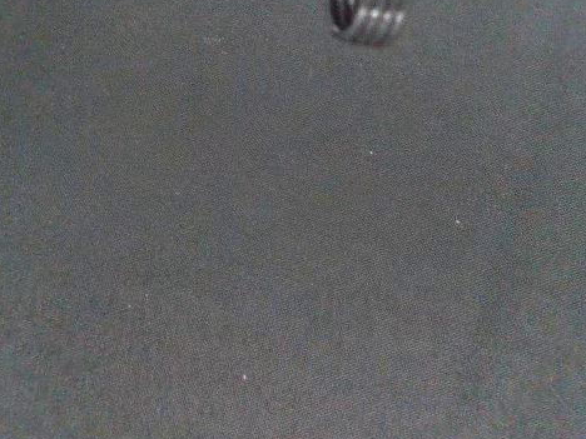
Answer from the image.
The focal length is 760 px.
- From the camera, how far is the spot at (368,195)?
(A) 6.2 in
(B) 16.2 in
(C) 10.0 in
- (C)
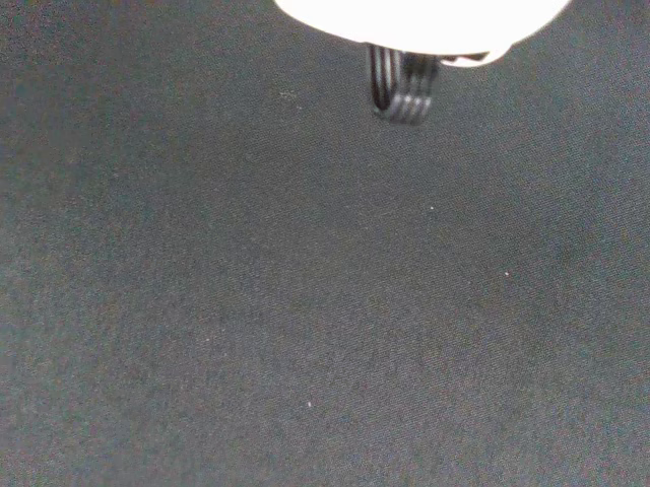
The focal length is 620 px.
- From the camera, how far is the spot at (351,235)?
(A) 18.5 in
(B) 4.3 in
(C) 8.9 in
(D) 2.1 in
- (C)
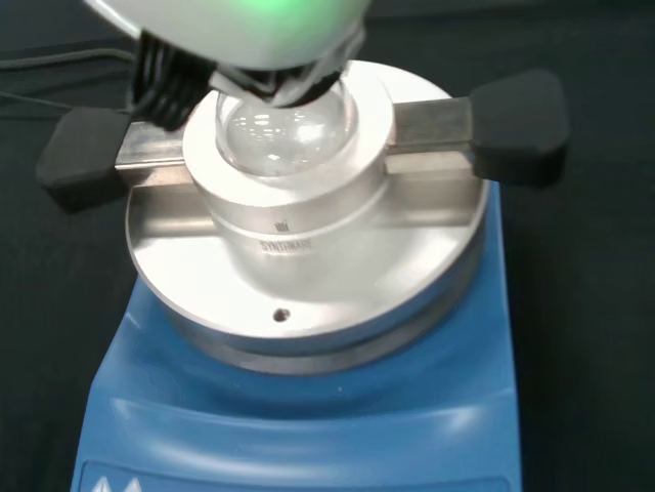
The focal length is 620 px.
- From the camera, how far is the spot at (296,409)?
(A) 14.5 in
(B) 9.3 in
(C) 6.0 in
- (B)
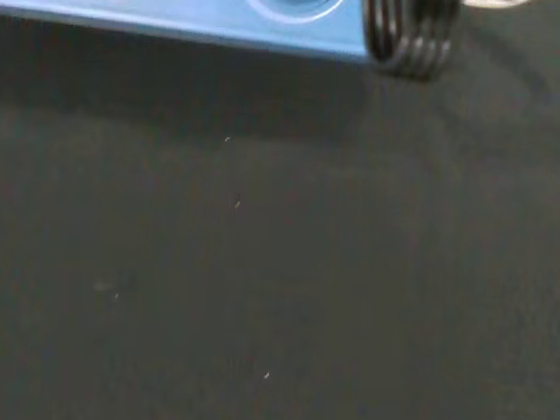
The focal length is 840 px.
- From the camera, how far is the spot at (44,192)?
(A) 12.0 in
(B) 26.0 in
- (A)
